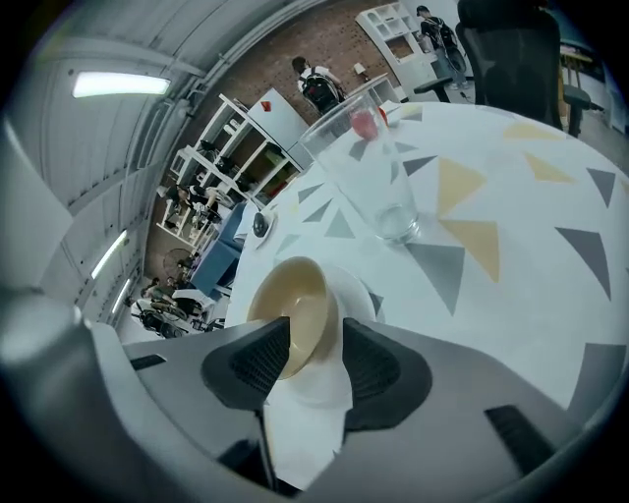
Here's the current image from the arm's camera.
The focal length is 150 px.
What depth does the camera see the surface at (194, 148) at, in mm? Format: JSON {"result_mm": 1674}
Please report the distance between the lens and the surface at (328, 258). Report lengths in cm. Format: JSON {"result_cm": 20.2}
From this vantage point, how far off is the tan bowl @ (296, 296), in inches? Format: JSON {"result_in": 6.9}
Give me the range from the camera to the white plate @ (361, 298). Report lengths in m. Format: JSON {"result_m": 0.137}
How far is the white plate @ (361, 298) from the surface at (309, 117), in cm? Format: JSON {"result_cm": 302.7}
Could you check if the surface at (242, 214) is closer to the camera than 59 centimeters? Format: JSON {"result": false}
